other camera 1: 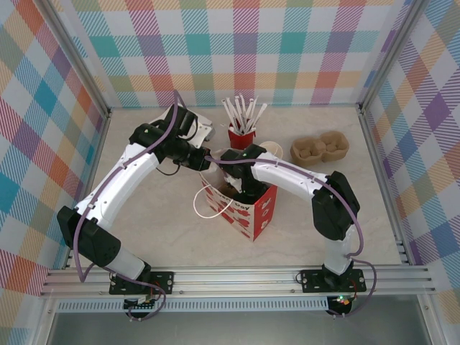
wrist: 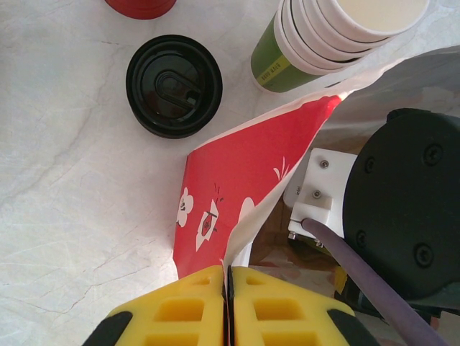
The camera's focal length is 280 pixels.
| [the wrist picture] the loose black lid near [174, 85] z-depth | 27cm |
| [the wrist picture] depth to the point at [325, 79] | 37cm |
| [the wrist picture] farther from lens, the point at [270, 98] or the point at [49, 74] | the point at [270, 98] |
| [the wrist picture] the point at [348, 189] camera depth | 11cm |
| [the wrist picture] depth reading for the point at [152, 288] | 31cm |
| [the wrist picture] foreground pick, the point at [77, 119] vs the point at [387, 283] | the point at [387, 283] |
